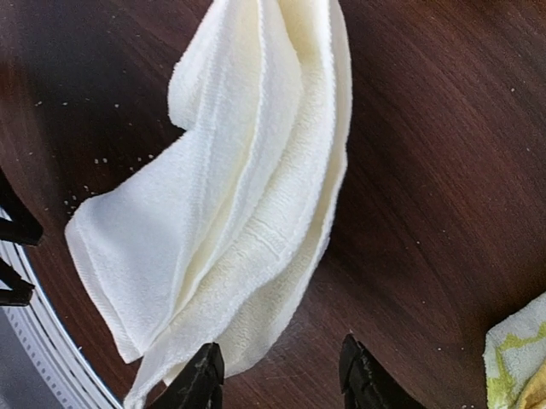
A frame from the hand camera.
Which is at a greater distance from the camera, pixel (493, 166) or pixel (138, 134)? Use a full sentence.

For pixel (493, 166) versus pixel (138, 134), the deeper object is pixel (138, 134).

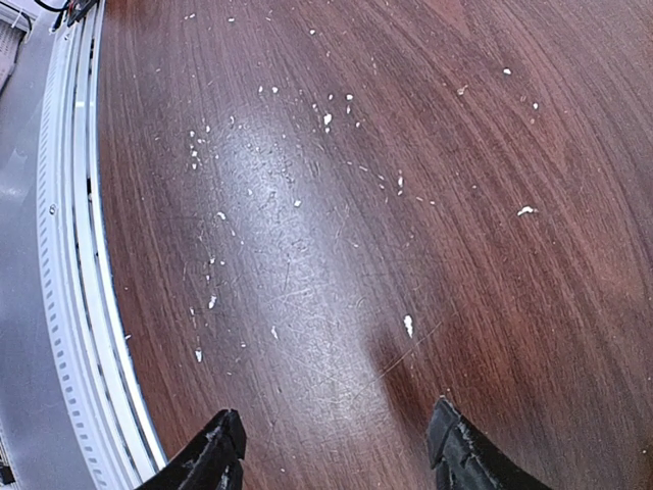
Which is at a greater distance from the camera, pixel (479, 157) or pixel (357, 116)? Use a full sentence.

For pixel (479, 157) versus pixel (357, 116), the deeper object is pixel (357, 116).

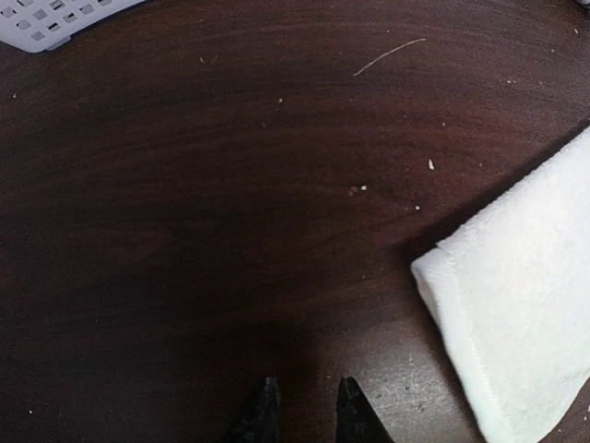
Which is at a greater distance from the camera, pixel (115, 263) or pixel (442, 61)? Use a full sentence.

For pixel (115, 263) versus pixel (442, 61), the deeper object is pixel (442, 61).

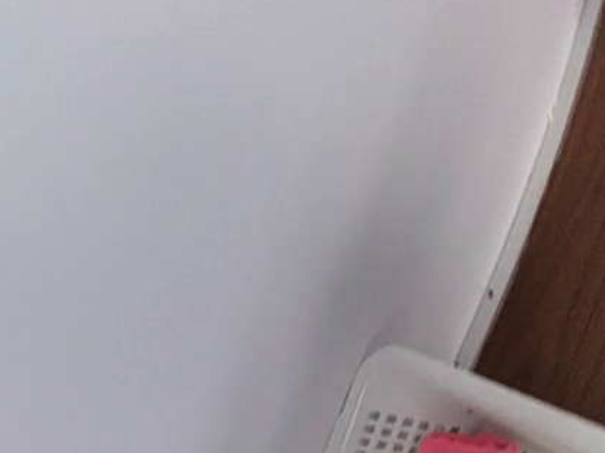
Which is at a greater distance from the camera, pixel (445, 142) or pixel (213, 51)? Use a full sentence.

For pixel (445, 142) versus pixel (213, 51), the deeper object is pixel (445, 142).

